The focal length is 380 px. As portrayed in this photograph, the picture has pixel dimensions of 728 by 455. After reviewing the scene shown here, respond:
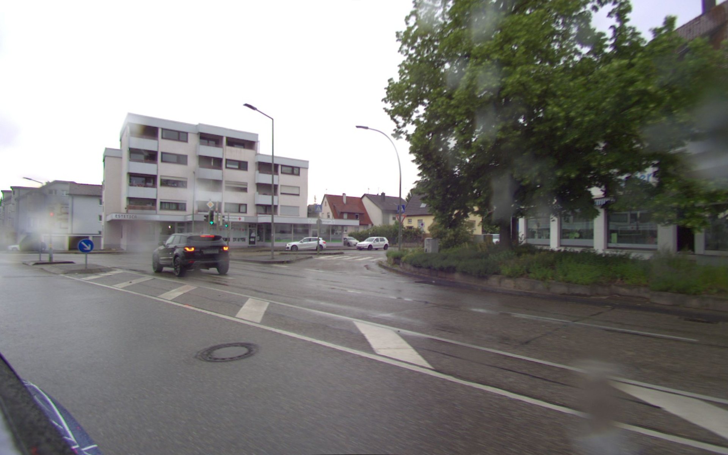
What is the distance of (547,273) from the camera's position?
10.7 meters

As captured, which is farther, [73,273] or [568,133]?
[73,273]

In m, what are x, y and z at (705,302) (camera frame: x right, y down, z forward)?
(7.37, 1.58, 8.03)

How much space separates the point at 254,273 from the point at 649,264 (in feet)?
44.1

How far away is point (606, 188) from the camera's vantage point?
10.9 m

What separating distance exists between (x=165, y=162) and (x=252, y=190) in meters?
10.7

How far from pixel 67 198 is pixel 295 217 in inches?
2111

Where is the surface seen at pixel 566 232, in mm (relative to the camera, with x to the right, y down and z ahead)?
(13270, 395, 24150)

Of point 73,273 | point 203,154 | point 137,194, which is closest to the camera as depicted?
point 73,273

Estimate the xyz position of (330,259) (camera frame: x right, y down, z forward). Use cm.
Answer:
(-196, 228, 2693)

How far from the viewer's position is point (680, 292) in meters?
8.37

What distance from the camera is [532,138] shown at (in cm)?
1158

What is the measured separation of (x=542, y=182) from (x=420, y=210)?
46831mm

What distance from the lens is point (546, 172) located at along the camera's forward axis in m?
10.8

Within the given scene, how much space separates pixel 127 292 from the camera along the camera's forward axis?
9.78 m

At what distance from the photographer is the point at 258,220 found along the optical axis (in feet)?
150

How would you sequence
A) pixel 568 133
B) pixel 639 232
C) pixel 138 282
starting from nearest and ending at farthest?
1. pixel 568 133
2. pixel 138 282
3. pixel 639 232

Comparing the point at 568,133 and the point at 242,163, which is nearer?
the point at 568,133

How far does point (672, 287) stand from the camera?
848cm

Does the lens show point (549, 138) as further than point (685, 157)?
Yes

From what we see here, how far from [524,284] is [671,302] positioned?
3349 millimetres

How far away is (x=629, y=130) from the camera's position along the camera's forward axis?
37.4 ft

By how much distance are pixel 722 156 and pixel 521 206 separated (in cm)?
625
